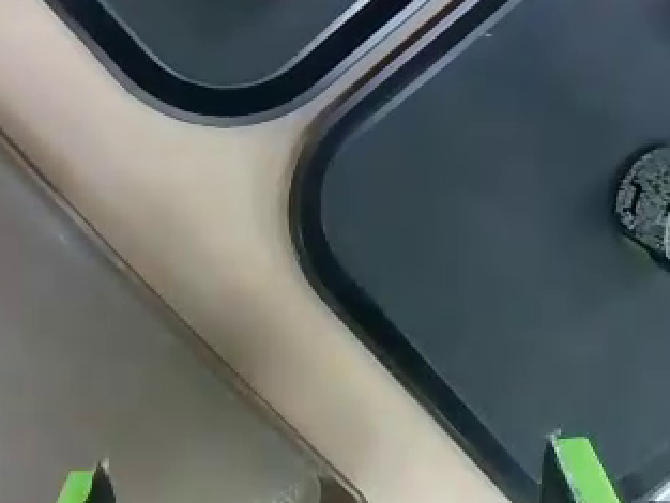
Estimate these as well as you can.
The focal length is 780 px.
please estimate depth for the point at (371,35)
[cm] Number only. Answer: 30.9
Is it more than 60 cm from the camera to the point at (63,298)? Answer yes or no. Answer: No
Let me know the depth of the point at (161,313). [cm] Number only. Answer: 34.0
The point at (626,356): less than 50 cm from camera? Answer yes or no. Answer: Yes
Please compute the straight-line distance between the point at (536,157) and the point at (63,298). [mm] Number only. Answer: 219
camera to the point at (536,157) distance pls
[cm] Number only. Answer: 33.1
